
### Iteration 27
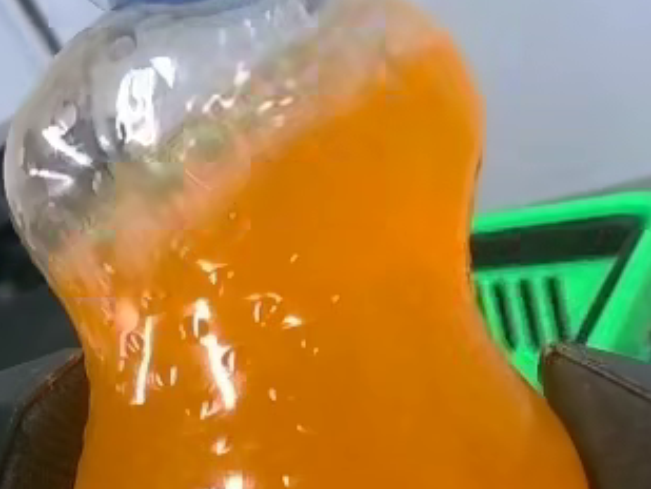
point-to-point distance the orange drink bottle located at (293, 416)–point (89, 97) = 4.1 cm

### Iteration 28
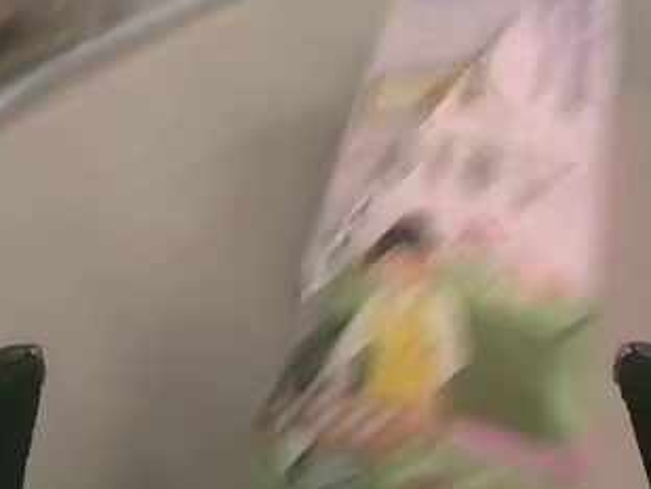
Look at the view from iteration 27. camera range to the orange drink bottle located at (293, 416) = 7.9 cm
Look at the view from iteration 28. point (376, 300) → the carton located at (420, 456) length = 3.2 cm
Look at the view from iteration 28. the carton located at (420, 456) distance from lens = 12.4 cm
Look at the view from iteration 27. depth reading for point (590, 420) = 9.0 cm
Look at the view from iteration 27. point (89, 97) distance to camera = 9.1 cm
